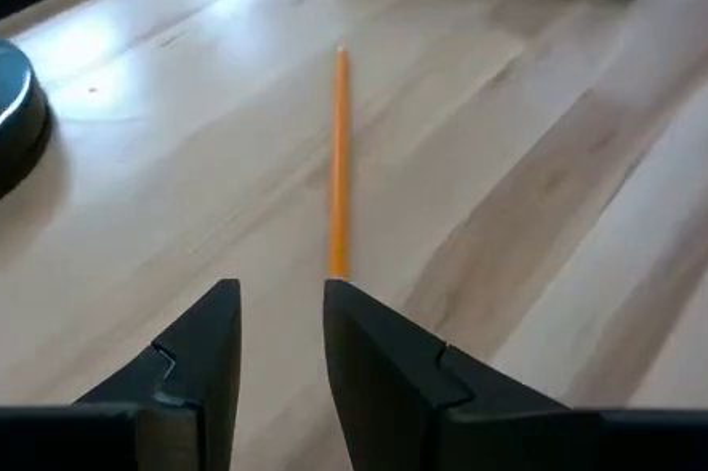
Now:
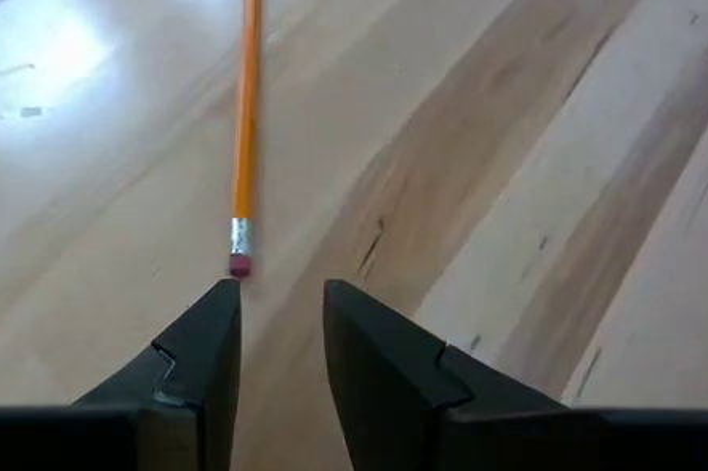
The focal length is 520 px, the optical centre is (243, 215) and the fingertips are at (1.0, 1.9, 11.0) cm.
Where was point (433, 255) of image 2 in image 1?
[495, 327]
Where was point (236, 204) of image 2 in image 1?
[331, 266]
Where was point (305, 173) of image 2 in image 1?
[388, 246]
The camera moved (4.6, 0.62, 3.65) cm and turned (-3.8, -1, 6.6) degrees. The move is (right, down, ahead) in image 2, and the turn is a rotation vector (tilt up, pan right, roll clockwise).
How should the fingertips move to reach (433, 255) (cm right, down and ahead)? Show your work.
In image 1: (495, 327)
Lens distortion: small
Without the rotation = (495, 327) rotated by (3.8, 1, -6.6) degrees = (513, 262)
Disparity in x = 513 - 433 = 80 px
Pixels from centre = 513 - 243 = 270 px
Depth = (focal length × move right - pixels from centre × move ahead) / disparity = (520 × 4.6 - 270 × 3.65) / 80 = (2392 - 985.5) / 80 = 1406.5 / 80 = 17.6 cm
Right of the camera = (x - centre x) × depth / focal length = (433 - 243) × 17.6 / 520 = 6.4 cm
Down from the camera = (y - centre y) × depth / focal length = (255 - 215) × 17.6 / 520 = 1.4 cm
From the fingertips = (right, down, depth) - fingertips = (6.4, 1.4, 17.6) - (1.0, 1.9, 11.0) = (5.4, -0.5, 6.6) cm
Between the fingers? no
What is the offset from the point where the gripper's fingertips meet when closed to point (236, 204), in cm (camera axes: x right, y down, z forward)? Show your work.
In image 1: (331, 266)
Lens distortion: small
Without the rotation = (331, 266) rotated by (3.8, 1, -6.6) degrees = (343, 221)
Disparity in x = 343 - 236 = 107 px
Pixels from centre = 343 - 243 = 100 px
Depth = (focal length × move right - pixels from centre × move ahead) / disparity = (520 × 4.6 - 100 × 3.65) / 107 = (2392 - 365) / 107 = 2027 / 107 = 18.9 cm
Right of the camera = (x - centre x) × depth / focal length = (236 - 243) × 18.9 / 520 = -0.3 cm
Down from the camera = (y - centre y) × depth / focal length = (204 - 215) × 18.9 / 520 = -0.4 cm
From the fingertips = (right, down, depth) - fingertips = (-0.3, -0.4, 18.9) - (1.0, 1.9, 11.0) = (-1.3, -2.3, 7.9) cm
Between the fingers? no
